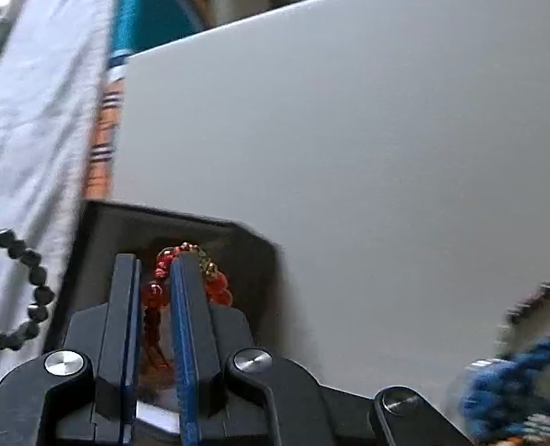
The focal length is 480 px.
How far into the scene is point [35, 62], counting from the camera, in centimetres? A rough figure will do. 43 centimetres
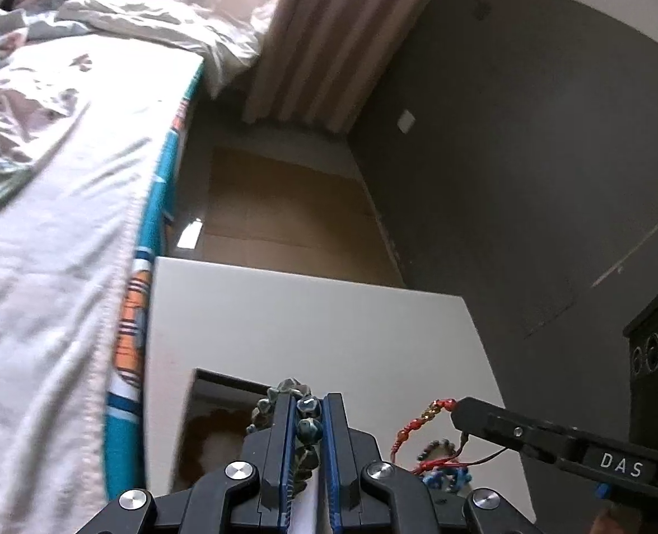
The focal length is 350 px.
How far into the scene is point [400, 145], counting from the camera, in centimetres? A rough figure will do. 138 centimetres
